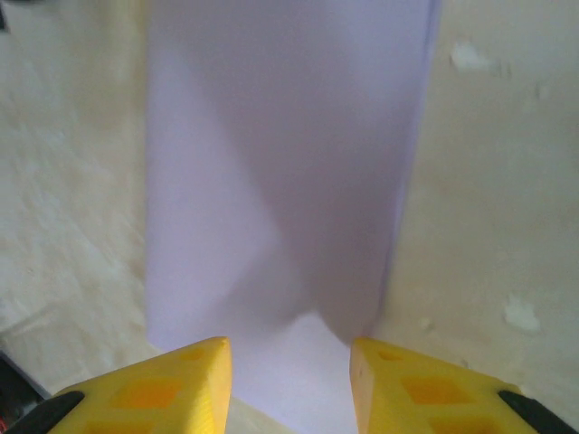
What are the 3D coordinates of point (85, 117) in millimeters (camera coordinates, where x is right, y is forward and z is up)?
(-91, 157, 46)

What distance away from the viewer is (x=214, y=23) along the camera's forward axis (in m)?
0.107

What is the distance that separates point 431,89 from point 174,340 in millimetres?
133

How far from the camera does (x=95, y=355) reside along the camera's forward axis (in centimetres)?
19.4

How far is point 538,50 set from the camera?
0.065 metres

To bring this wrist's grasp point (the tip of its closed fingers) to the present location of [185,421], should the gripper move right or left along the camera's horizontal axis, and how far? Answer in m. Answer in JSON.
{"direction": "left", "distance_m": 0.017}

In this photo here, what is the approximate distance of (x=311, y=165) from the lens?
97mm

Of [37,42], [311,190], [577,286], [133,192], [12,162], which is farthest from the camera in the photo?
[12,162]

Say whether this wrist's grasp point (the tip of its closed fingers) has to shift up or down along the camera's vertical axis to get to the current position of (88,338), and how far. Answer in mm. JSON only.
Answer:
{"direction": "down", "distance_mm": 30}

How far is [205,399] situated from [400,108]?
0.074 metres

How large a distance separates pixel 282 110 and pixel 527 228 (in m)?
0.066

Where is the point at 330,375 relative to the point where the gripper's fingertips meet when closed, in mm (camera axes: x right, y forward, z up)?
(12, 12, -11)

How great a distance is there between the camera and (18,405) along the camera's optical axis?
10.60 inches

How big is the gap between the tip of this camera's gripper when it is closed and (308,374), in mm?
22

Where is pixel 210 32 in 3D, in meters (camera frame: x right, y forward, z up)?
(-0.024, 0.108, 0.058)

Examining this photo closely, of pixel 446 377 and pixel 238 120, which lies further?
pixel 238 120

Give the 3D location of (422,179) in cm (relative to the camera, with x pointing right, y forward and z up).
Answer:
(3.0, 8.1, 0.9)

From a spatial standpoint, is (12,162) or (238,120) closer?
(238,120)

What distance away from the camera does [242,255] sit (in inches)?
4.62

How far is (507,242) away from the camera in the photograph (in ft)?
0.242

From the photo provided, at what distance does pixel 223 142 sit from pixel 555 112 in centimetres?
8.5

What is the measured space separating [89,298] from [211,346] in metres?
0.136

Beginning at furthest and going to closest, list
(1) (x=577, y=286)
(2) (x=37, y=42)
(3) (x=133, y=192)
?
(2) (x=37, y=42) → (3) (x=133, y=192) → (1) (x=577, y=286)

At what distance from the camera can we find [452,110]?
0.075m

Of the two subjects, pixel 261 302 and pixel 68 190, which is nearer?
pixel 261 302

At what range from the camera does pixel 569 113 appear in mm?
64

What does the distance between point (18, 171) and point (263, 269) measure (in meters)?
0.187
